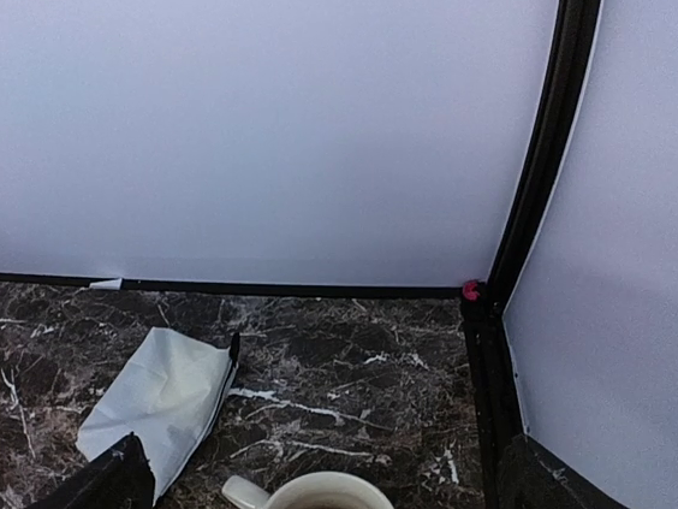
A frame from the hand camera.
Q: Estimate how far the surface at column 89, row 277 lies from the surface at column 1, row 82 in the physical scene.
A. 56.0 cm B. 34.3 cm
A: B. 34.3 cm
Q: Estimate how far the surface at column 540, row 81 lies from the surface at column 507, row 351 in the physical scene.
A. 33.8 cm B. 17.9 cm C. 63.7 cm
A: A. 33.8 cm
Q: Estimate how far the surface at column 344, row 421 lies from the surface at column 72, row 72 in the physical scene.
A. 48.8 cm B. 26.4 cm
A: A. 48.8 cm
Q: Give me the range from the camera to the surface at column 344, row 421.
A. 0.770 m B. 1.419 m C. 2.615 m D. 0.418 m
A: D. 0.418 m
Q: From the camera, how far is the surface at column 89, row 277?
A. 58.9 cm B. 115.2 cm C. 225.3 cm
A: A. 58.9 cm
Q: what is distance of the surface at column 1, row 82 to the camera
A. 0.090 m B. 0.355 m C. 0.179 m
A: B. 0.355 m
